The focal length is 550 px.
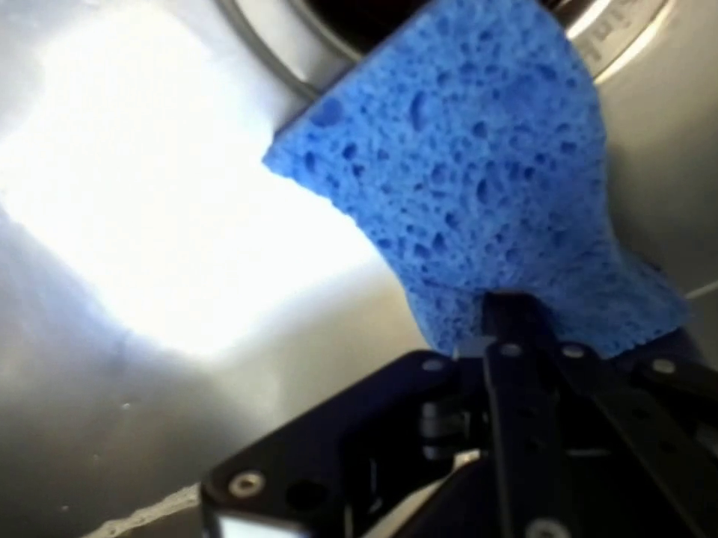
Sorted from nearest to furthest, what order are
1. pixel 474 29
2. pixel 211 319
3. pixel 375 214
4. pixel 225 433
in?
pixel 474 29 → pixel 375 214 → pixel 211 319 → pixel 225 433

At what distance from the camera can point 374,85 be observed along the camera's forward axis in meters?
0.131

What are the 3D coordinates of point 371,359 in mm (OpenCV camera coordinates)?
(5, 32, 195)

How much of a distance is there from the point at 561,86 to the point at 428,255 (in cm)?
5.5

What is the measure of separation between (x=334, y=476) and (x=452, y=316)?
0.263 ft

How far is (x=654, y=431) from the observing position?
0.088m

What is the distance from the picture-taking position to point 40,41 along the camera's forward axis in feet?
0.444

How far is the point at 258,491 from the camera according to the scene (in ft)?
0.280

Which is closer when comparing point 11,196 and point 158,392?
point 11,196

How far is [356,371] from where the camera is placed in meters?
0.198

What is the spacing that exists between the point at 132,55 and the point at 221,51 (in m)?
0.021

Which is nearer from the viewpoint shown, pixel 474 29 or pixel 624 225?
pixel 474 29

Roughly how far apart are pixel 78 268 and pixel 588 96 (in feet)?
0.499

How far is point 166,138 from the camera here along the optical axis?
0.491 ft

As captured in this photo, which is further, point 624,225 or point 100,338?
point 100,338

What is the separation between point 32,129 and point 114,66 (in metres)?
0.029

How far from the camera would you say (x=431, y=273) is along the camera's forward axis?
0.507ft

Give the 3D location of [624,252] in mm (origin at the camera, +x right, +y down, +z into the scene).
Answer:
(78, -5, 155)

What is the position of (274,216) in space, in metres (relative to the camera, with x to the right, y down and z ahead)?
(-0.024, -0.015, 0.163)

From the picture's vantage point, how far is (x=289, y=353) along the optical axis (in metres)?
0.194

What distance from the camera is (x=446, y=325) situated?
0.162 m

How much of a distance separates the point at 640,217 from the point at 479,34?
0.256 ft

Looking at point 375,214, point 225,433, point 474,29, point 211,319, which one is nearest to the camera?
point 474,29
